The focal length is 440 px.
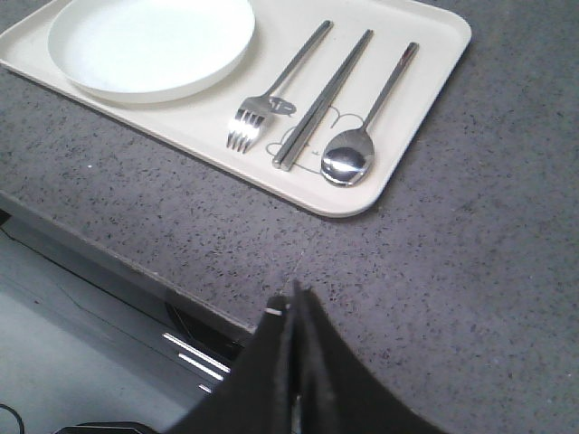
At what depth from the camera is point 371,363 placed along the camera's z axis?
0.256 meters

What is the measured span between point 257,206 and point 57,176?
152mm

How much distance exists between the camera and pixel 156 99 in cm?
36.1

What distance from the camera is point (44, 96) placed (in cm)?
38.4

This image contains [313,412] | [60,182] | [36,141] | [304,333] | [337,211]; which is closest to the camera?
[313,412]

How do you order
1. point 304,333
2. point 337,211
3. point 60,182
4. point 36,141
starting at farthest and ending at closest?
1. point 36,141
2. point 60,182
3. point 337,211
4. point 304,333

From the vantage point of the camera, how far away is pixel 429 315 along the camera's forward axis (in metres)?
0.271

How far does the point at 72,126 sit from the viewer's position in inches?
14.33

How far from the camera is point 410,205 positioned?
31.8 cm

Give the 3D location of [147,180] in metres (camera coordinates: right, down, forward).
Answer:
(-0.104, -0.019, 0.332)

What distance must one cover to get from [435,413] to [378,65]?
11.33 inches

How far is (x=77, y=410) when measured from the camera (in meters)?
0.984

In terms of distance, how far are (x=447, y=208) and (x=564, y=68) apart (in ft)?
0.666

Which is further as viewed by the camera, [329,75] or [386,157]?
[329,75]

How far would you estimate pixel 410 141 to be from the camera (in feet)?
1.160

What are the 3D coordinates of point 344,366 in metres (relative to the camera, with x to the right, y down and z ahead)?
(0.010, 0.028, 0.079)

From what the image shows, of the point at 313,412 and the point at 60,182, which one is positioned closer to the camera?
the point at 313,412

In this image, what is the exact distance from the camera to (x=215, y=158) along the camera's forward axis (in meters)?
0.338

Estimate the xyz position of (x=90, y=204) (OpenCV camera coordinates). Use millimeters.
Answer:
(-140, -1, 319)

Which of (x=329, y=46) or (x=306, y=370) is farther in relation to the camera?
(x=329, y=46)

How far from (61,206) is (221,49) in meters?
0.196

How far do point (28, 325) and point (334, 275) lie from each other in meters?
1.065

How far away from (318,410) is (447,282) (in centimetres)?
23.8
